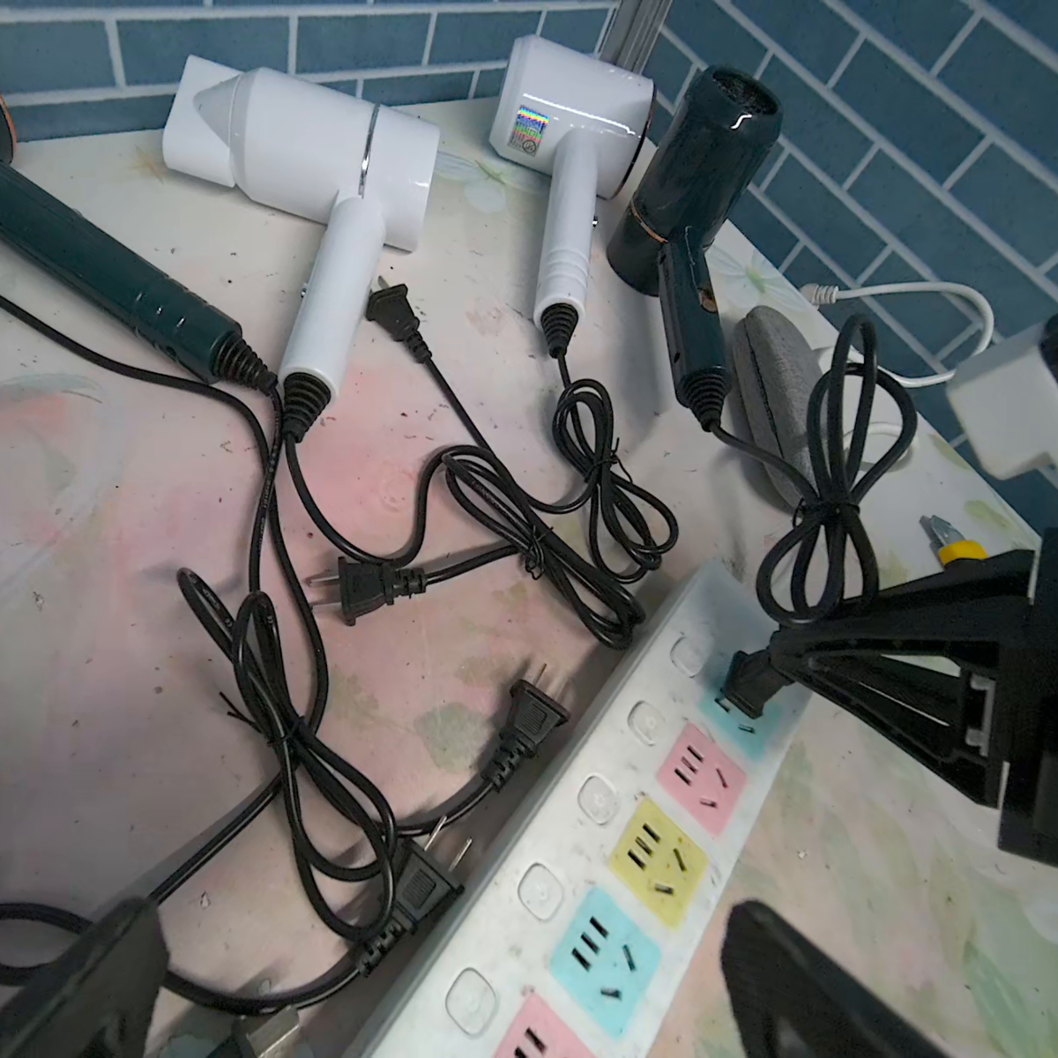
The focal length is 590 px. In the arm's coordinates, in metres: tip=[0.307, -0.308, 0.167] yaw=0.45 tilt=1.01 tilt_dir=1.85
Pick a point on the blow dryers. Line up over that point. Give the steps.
Blow dryers: at (316, 156)
Where the gripper would land: (338, 919)
Error right in the image ≈ -0.050 m
Error up in the image ≈ 0.351 m
Image right, in the arm's axes = (cos(yaw), sin(yaw)) = (cos(0.45), sin(0.45)) = (0.900, 0.435)
Image up, in the arm's axes = (-sin(yaw), cos(yaw)) = (-0.435, 0.900)
Move = error right · image right + error up · image up = -0.050 · (0.900, 0.435) + 0.351 · (-0.435, 0.900) = (-0.198, 0.294) m
Goal = tip + move = (0.307, -0.308) + (-0.198, 0.294) = (0.109, -0.014) m
Length of the move = √((-0.198)² + 0.294²) = 0.354 m
Lined up before the move (within 0.02 m)? 0.354 ≥ 0.02, so no
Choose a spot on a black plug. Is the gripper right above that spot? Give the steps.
Black plug: at (741, 693)
Where the gripper would land: (338, 919)
Error right in the image ≈ 0.166 m
Error up in the image ≈ 0.082 m
Image right, in the arm's axes = (cos(yaw), sin(yaw)) = (cos(0.45), sin(0.45)) = (0.900, 0.435)
Image up, in the arm's axes = (-sin(yaw), cos(yaw)) = (-0.435, 0.900)
Move = error right · image right + error up · image up = 0.166 · (0.900, 0.435) + 0.082 · (-0.435, 0.900) = (0.114, 0.146) m
Goal = tip + move = (0.307, -0.308) + (0.114, 0.146) = (0.421, -0.162) m
Length of the move = √(0.114² + 0.146²) = 0.185 m
Lined up (within 0.02 m)? 0.185 ≥ 0.02, so no
